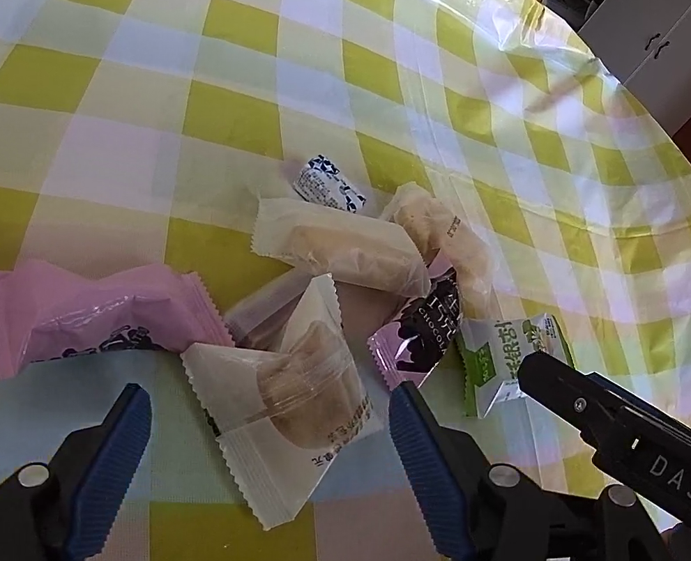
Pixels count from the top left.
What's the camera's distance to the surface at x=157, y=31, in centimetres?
22.6
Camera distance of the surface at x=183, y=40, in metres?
0.235
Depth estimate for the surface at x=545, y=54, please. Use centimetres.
46.3
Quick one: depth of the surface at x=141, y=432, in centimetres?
10.0
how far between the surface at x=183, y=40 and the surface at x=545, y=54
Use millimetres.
456
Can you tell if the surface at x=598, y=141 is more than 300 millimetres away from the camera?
yes
